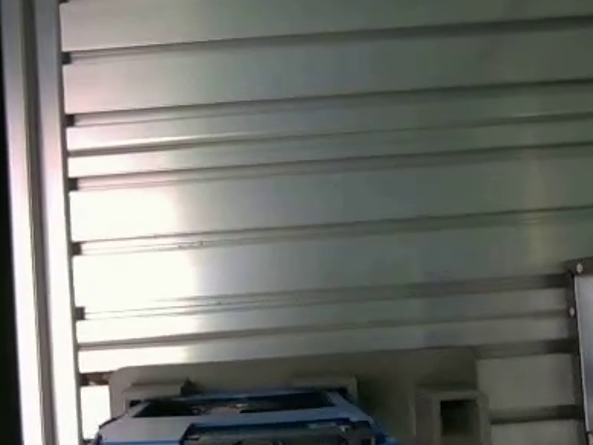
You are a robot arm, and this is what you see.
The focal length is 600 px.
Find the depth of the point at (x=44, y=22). About 375 millimeters
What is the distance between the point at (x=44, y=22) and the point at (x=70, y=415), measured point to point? About 244 millimeters
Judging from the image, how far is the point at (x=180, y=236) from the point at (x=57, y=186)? About 82 millimeters
